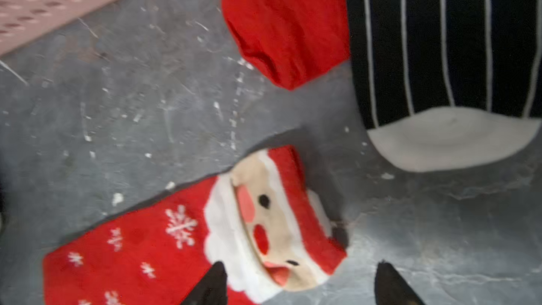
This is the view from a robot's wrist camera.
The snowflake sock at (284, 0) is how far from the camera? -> 13.8 cm
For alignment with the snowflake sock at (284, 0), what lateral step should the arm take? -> 1.3 cm left
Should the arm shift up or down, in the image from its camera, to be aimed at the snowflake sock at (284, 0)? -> Up
